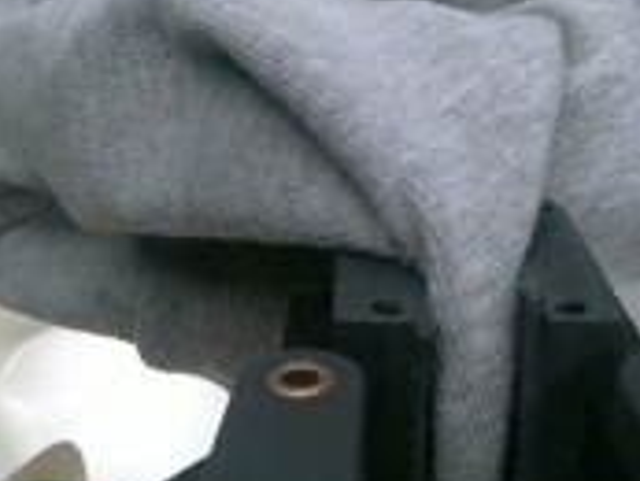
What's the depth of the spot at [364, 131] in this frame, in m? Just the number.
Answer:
0.088
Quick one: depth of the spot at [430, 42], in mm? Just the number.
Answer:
109
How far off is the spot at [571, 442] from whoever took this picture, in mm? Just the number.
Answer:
80
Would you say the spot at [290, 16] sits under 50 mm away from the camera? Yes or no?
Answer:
no
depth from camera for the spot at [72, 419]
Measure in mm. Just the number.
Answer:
326
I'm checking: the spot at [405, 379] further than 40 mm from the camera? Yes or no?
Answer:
yes
